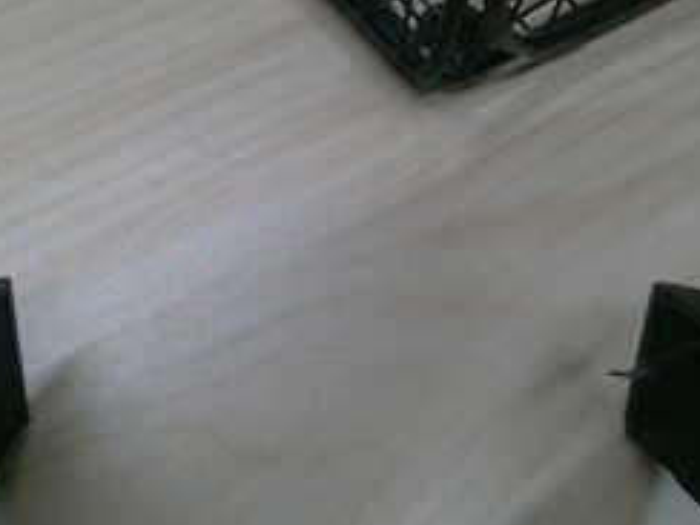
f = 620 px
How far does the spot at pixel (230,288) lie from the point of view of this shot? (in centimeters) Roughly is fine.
About 11 centimeters.
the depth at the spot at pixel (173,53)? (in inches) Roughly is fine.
Approximately 5 inches.
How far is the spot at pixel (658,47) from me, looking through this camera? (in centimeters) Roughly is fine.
14 centimeters from the camera.
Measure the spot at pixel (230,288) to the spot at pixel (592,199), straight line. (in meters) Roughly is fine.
About 0.07 meters.
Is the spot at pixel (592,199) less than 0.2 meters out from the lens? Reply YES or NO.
YES
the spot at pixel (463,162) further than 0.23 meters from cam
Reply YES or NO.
NO
